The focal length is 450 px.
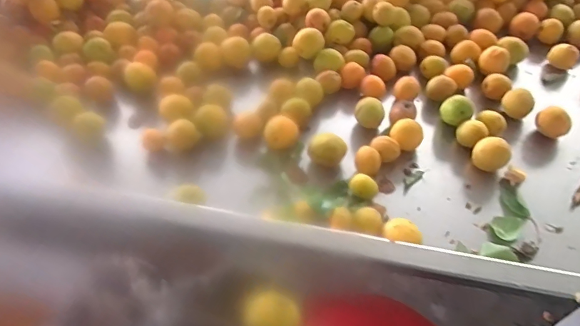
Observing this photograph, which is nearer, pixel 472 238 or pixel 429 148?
pixel 472 238

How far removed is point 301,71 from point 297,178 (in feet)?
0.69

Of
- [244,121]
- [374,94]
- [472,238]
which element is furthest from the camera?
[374,94]

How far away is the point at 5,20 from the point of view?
28.62 inches

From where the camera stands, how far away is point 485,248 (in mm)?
500

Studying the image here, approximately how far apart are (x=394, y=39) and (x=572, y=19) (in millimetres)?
281

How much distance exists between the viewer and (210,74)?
0.69 metres

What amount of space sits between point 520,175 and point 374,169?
17.6 cm

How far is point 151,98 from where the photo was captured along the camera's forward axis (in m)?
0.68

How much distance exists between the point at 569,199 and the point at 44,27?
2.657ft

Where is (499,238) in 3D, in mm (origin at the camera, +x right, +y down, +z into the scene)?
(235, 85, 507)

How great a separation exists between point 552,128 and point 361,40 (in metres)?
0.30

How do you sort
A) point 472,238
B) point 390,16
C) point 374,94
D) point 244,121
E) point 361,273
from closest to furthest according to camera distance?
point 472,238
point 244,121
point 374,94
point 390,16
point 361,273

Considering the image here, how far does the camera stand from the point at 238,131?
1.960 feet

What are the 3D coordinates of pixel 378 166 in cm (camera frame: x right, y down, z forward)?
(10.8, 0.4, 54.8)

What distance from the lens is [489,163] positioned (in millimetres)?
561

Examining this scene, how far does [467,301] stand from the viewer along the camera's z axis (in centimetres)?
84.7

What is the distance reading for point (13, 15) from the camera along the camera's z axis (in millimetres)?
740

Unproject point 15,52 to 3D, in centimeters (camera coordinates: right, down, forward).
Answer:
(-44.4, -17.9, 71.9)

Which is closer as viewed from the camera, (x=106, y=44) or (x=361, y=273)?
(x=106, y=44)

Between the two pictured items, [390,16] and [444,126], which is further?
[390,16]

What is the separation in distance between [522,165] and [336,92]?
28.4cm

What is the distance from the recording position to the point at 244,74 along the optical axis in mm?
706
